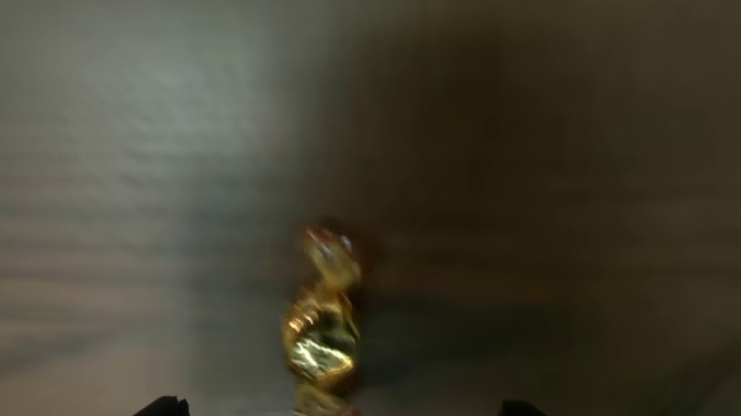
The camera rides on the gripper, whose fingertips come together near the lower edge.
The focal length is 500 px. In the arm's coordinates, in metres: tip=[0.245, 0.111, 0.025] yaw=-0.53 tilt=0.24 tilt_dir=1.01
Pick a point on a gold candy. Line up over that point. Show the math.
Gold candy: at (322, 332)
Spot straight below the gripper: (351, 336)
Error right in the image ≈ -0.008 m
Error up in the image ≈ 0.001 m
Image right, in the arm's axes = (cos(yaw), sin(yaw)) = (cos(-0.53), sin(-0.53)) = (0.863, -0.506)
Image up, in the arm's axes = (-sin(yaw), cos(yaw)) = (0.506, 0.863)
Move = error right · image right + error up · image up = -0.008 · (0.863, -0.506) + 0.001 · (0.506, 0.863) = (-0.006, 0.005) m
New position = tip + move = (0.245, 0.111) + (-0.006, 0.005) = (0.239, 0.116) m
Distance to move = √((-0.006)² + 0.005²) = 0.008 m
Already lined up (within 0.02 m)? 0.008 < 0.02, so yes
